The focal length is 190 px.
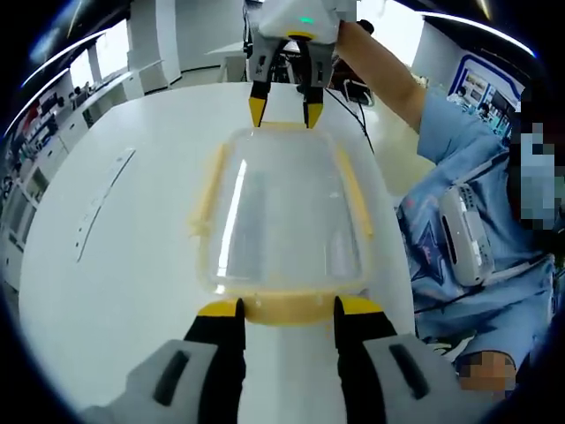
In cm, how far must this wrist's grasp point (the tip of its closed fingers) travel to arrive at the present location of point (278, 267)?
6.2

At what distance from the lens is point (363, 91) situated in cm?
139.1

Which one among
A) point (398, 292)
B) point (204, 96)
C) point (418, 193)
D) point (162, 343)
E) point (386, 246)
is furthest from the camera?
point (204, 96)

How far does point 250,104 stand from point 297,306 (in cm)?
21.5

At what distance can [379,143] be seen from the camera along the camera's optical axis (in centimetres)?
174.7

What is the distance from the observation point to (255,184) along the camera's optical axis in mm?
234

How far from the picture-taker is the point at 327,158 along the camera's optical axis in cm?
25.3

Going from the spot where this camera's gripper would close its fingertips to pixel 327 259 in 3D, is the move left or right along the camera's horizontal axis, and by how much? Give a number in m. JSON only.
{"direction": "right", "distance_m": 0.047}

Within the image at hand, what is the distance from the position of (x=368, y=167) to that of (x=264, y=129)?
0.224m

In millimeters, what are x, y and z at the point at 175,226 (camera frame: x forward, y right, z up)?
(235, -161, -23)

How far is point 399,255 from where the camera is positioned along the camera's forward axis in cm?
23.5

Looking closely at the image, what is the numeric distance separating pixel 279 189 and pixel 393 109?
28.9cm

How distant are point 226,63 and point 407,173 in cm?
250.4

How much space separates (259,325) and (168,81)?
4.406 meters

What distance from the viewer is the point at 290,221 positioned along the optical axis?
21.3 centimetres

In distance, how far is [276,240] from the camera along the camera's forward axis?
0.201 m

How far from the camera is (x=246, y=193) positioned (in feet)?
0.748

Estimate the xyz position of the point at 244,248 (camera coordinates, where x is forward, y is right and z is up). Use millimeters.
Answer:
(194, -45, -41)

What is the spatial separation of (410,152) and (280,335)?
7.561 feet

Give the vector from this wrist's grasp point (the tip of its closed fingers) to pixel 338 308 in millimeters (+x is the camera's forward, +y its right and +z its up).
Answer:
(-34, 31, -4)

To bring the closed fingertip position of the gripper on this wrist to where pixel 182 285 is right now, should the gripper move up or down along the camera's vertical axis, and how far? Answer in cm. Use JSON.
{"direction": "down", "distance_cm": 4.2}

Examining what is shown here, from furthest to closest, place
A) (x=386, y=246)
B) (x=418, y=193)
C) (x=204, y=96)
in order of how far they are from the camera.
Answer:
(x=204, y=96), (x=418, y=193), (x=386, y=246)

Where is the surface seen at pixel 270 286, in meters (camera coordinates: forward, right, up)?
(0.173, -0.016, -0.075)

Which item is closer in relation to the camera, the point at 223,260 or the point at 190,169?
the point at 223,260

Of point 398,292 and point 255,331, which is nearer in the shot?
point 255,331

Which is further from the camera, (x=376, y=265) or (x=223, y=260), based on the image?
(x=376, y=265)

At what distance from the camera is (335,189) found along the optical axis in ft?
0.775
